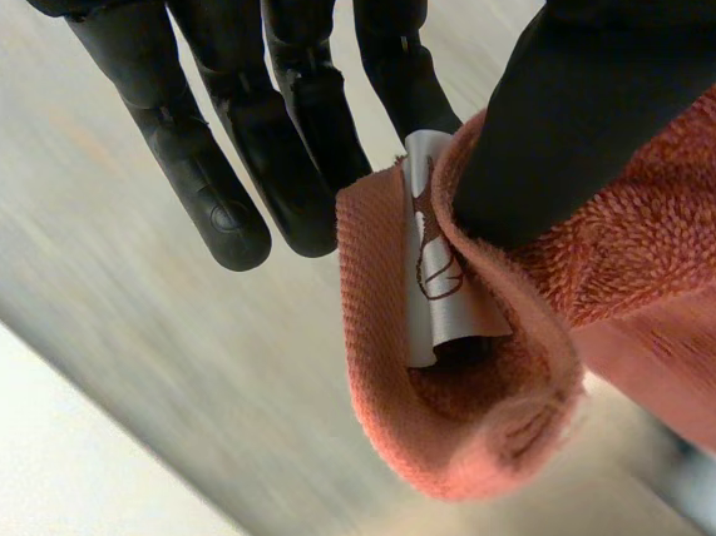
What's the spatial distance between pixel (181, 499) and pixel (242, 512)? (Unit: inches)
2.9 inches
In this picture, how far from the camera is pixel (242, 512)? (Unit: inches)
23.4 inches
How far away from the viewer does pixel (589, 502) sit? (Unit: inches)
21.7 inches
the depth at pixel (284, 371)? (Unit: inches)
23.1 inches
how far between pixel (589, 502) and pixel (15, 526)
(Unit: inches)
25.3 inches
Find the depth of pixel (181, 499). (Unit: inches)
22.4 inches
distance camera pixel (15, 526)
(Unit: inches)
22.0 inches
